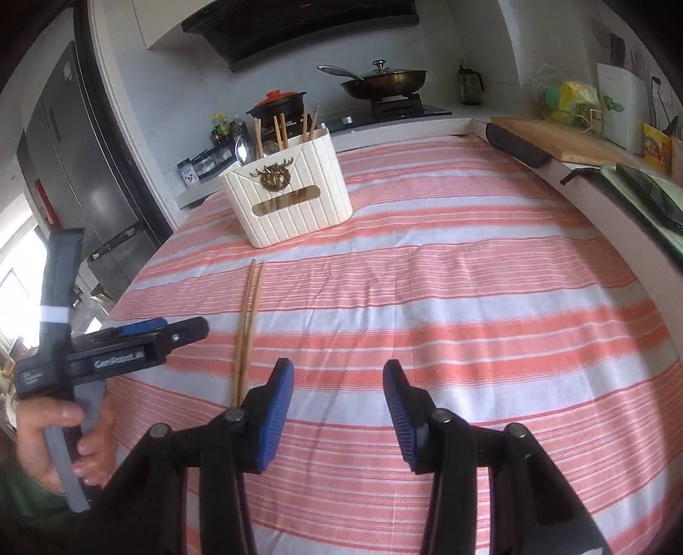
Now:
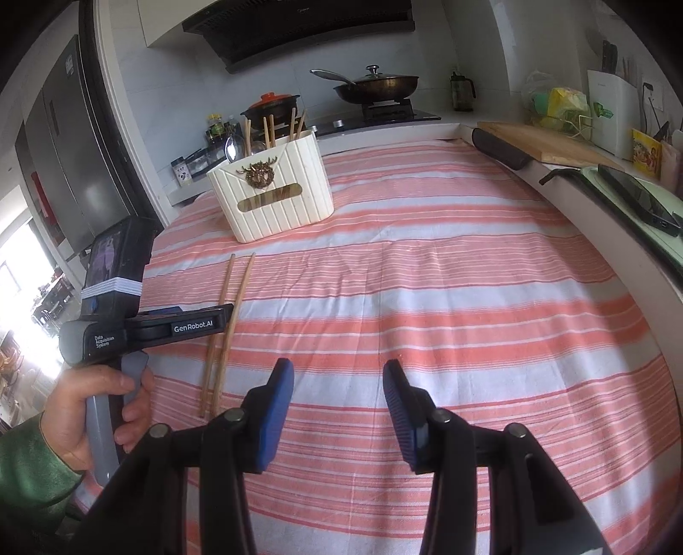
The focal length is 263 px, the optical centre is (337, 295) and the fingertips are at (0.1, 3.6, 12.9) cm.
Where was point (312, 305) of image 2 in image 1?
[340, 317]
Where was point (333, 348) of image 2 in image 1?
[366, 364]
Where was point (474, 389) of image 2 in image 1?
[509, 403]
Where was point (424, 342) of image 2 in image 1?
[460, 356]
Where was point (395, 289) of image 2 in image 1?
[426, 299]
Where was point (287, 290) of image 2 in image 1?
[311, 300]
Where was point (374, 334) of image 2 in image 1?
[408, 348]
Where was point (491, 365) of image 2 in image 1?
[525, 378]
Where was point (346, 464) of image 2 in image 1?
[385, 484]
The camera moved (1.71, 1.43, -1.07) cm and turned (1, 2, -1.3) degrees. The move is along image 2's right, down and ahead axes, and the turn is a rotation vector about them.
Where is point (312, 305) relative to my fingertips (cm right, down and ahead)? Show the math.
Same point in image 1: (340, 317)
Lens distortion: small
With the camera's turn undone = (340, 317) rotated by (-1, -2, 1.3) degrees = (330, 322)
Parallax in x = 330 - 312 = 18 px
Pixels from centre = 330 - 337 = -7 px
Depth = (focal length * move right - pixels from centre * move ahead) / parallax = (263 * 1.71 - (-7) * (-1.07)) / 18 = (449.73 - 7.49) / 18 = 442.24 / 18 = 24.6 cm
Right of the camera = (x - centre x) * depth / focal length = (312 - 337) * 24.6 / 263 = -2.3 cm
Down from the camera = (y - centre y) * depth / focal length = (305 - 295) * 24.6 / 263 = 0.9 cm
From the fingertips = (right, down, depth) - fingertips = (-2.3, 0.9, 24.6) - (0.1, 3.6, 12.9) = (-2.4, -2.7, 11.7) cm
Between the fingers? no
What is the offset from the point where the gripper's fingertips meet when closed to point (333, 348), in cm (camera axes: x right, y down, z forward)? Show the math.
Same point in image 1: (366, 364)
Lens distortion: small
With the camera's turn undone = (366, 364) rotated by (-1, -2, 1.3) degrees = (355, 369)
Parallax in x = 355 - 333 = 22 px
Pixels from centre = 355 - 337 = 18 px
Depth = (focal length * move right - pixels from centre * move ahead) / parallax = (263 * 1.71 - 18 * (-1.07)) / 22 = (449.73 - (-19.26)) / 22 = 468.99 / 22 = 21.3 cm
Right of the camera = (x - centre x) * depth / focal length = (333 - 337) * 21.3 / 263 = -0.3 cm
Down from the camera = (y - centre y) * depth / focal length = (348 - 295) * 21.3 / 263 = 4.3 cm
From the fingertips = (right, down, depth) - fingertips = (-0.3, 4.3, 21.3) - (0.1, 3.6, 12.9) = (-0.4, 0.7, 8.4) cm
Between the fingers? no
